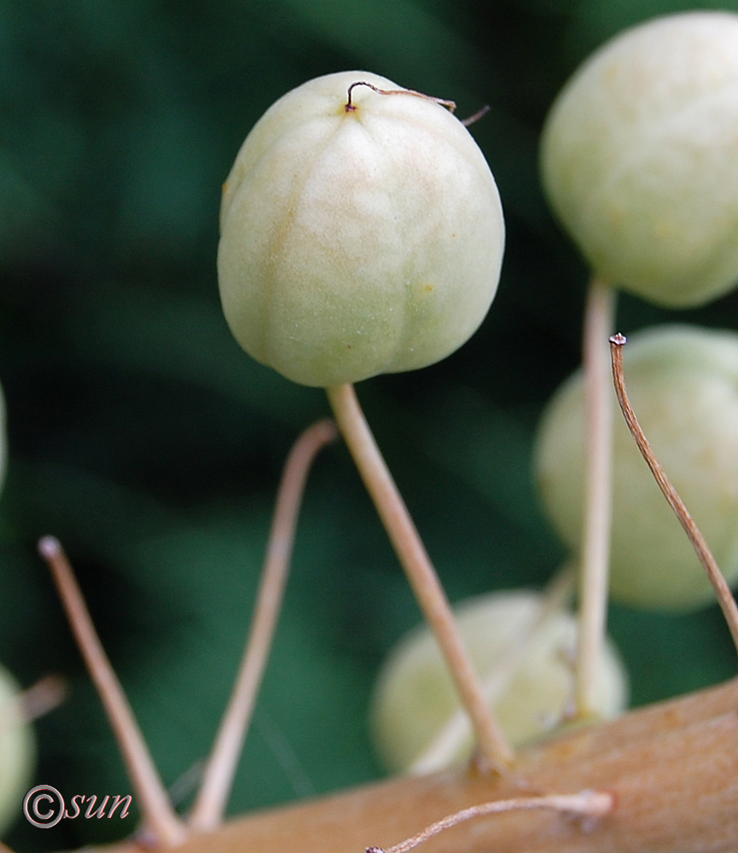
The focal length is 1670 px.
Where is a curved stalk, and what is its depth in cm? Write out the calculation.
Position in the image: (259, 631)
Opposite edges: (205, 829), (317, 423)
Size in the image = sqrt((317 - 205)^2 + (829 - 423)^2) = 421 px
Actual size ≈ 2.3 cm
Depth = focal length * actual size / size in the image = 1670 * 2.3 / 421 = 9.1 cm
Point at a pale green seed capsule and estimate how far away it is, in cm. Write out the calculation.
Position in the image: (358, 235)
Opposite edges: (322, 385), (392, 84)
Size in the image = sqrt((392 - 322)^2 + (385 - 84)^2) = 309 px
Actual size ≈ 1.3 cm
Depth = focal length * actual size / size in the image = 1670 * 1.3 / 309 = 7.0 cm
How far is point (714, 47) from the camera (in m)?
0.087
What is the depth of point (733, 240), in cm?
8.8
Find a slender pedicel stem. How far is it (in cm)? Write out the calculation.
Position in the image: (595, 490)
Opposite edges: (588, 716), (601, 282)
Size in the image = sqrt((601 - 588)^2 + (716 - 282)^2) = 434 px
Actual size ≈ 2.3 cm
Depth = focal length * actual size / size in the image = 1670 * 2.3 / 434 = 8.9 cm
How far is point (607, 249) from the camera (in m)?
0.092
